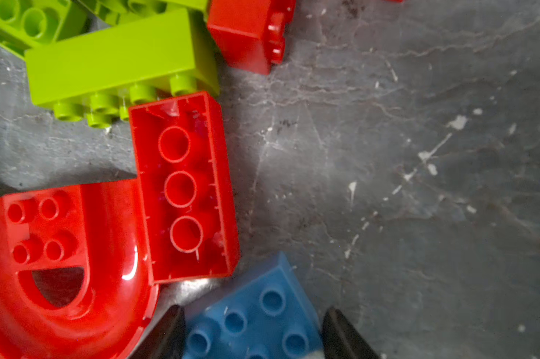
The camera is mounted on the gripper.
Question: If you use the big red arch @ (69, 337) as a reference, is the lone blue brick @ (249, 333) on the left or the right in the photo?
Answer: right

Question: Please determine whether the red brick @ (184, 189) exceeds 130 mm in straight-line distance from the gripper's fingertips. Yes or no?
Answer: No

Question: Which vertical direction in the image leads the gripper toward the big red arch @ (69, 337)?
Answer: down

